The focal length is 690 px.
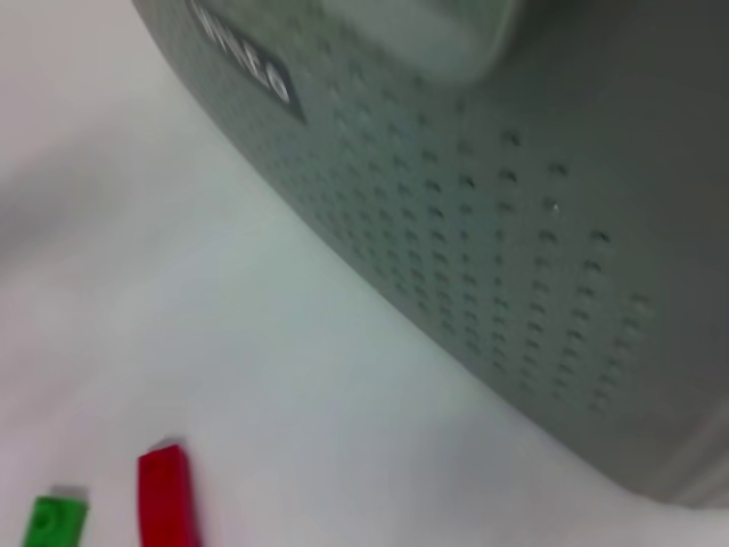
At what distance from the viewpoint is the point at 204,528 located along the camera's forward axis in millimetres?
238

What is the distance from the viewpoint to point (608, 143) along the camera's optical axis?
0.097 meters

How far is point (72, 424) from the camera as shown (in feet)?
0.867

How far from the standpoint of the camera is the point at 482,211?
14.4cm

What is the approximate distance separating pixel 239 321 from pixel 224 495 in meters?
0.066

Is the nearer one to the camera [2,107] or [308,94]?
[308,94]

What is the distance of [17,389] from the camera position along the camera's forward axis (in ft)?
0.903

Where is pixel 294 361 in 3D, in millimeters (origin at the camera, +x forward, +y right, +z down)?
(261, -29, 32)

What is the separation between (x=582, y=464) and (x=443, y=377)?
0.054 metres

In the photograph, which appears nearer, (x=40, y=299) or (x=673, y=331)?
(x=673, y=331)

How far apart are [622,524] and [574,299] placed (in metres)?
0.110

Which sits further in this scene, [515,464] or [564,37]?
[515,464]

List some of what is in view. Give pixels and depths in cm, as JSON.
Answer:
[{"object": "green block", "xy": [55, 524], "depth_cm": 23.6}, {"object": "dark red block", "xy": [169, 496], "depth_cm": 23.3}, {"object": "bin wall", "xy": [512, 228], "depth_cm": 14.0}]

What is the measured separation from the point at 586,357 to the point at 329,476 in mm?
114

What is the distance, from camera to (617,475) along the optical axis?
21.1 centimetres

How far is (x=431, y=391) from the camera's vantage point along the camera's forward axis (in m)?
0.246

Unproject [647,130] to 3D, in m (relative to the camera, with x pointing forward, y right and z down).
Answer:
(0.089, 0.035, -0.019)

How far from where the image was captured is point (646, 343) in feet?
0.439
